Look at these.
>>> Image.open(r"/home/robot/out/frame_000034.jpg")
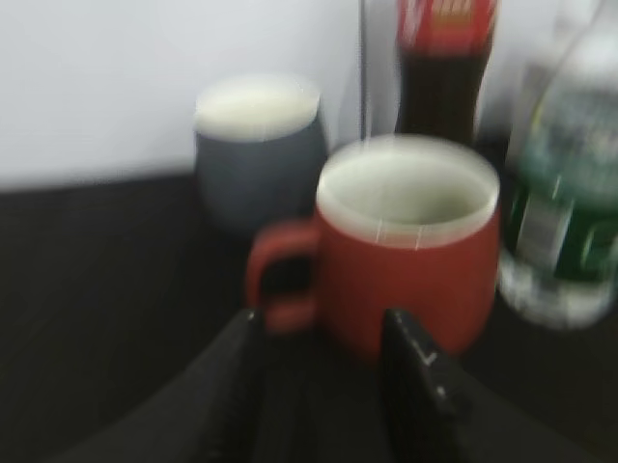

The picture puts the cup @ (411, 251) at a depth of 0.179 m.
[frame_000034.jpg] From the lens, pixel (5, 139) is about 0.385 m away.
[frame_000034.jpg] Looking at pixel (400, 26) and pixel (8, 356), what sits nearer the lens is pixel (8, 356).
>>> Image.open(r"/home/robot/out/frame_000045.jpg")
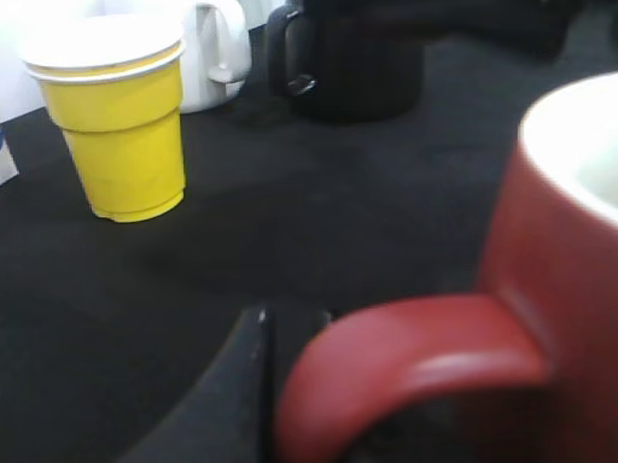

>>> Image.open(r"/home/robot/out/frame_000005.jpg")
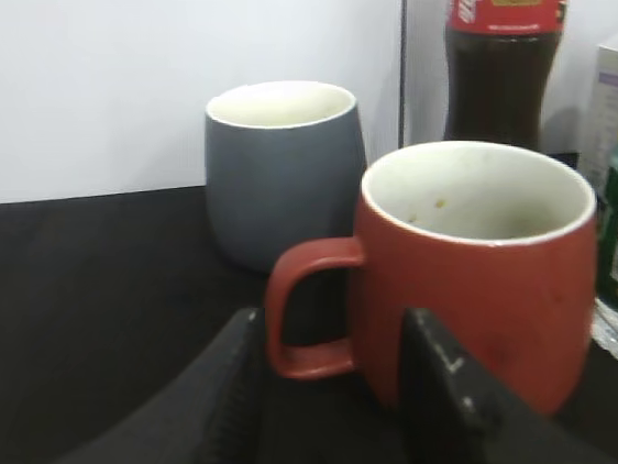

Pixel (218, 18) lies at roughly 0.348 m from the camera.
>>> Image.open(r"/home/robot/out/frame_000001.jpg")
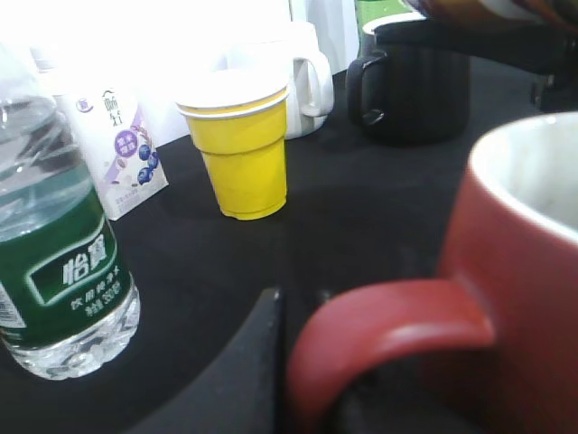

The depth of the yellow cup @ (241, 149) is 0.263 m.
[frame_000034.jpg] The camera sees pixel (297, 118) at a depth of 0.308 m.
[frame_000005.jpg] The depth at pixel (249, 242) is 0.275 m.
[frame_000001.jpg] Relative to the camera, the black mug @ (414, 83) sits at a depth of 0.336 m.
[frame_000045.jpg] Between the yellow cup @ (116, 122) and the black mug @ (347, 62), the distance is 0.152 m.
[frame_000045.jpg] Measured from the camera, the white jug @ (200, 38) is 0.372 m away.
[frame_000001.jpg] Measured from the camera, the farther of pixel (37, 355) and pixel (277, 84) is pixel (277, 84).
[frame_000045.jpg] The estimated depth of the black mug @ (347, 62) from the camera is 0.346 m.
